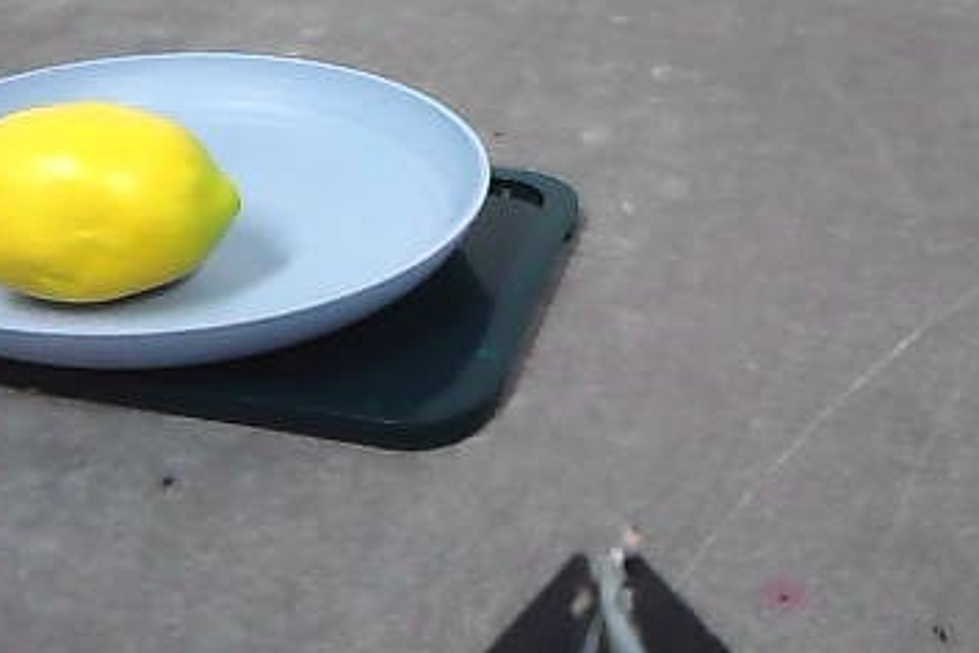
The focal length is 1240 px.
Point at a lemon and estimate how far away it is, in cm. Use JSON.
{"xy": [70, 203], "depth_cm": 34.2}
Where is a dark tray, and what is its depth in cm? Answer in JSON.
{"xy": [407, 377], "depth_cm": 36.2}
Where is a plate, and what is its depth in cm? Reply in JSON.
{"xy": [358, 175], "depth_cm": 44.9}
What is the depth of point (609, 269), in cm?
43.5
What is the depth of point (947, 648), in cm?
29.5
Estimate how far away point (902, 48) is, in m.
0.642
